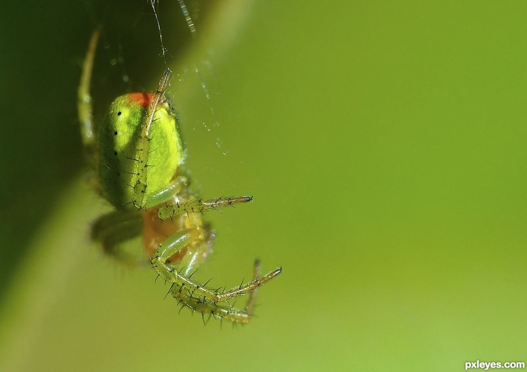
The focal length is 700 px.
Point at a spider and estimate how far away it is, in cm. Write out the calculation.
Pixel: (157, 196)
Edge pixels: (86, 52), (234, 322)
Span in pixels = √((234 − 86)² + (322 − 52)²) = 308 px
True span ≈ 1.1 cm
Depth = focal length × true span / span in pixels = 700 × 1.1 / 308 = 2.5 cm
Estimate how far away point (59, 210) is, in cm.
3.0
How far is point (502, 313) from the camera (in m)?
0.021
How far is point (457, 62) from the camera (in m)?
0.021
